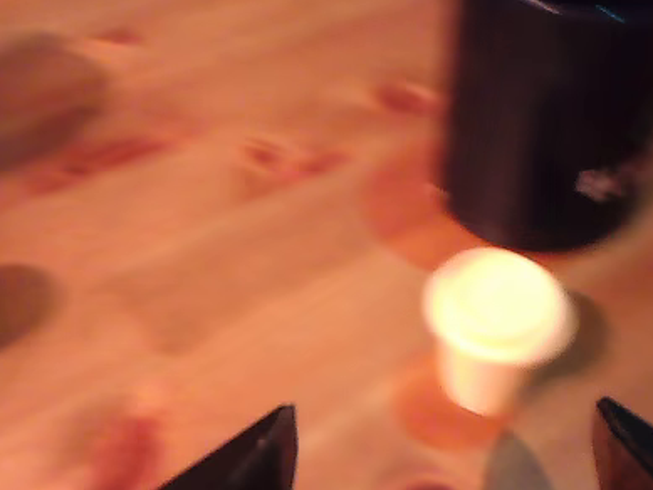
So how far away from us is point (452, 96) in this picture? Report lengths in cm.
approximately 25.6 centimeters
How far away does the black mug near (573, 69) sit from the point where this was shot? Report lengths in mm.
approximately 214 millimeters
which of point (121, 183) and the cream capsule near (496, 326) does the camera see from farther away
point (121, 183)
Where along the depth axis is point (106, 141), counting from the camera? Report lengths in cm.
approximately 31.7 centimeters
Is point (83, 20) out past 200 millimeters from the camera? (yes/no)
yes
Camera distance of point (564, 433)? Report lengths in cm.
approximately 21.9 centimeters
